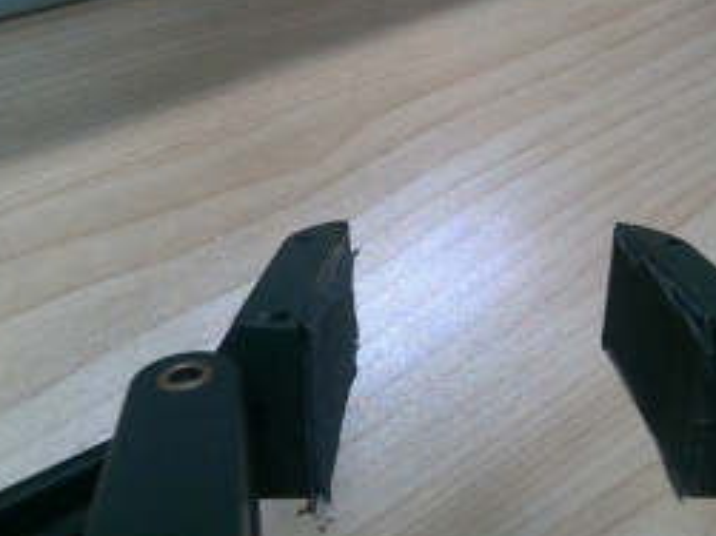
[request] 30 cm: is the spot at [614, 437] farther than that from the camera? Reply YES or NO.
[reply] NO.
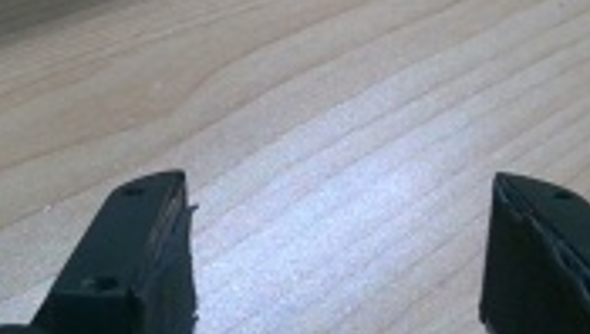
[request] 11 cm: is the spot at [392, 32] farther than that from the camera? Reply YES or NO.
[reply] YES.
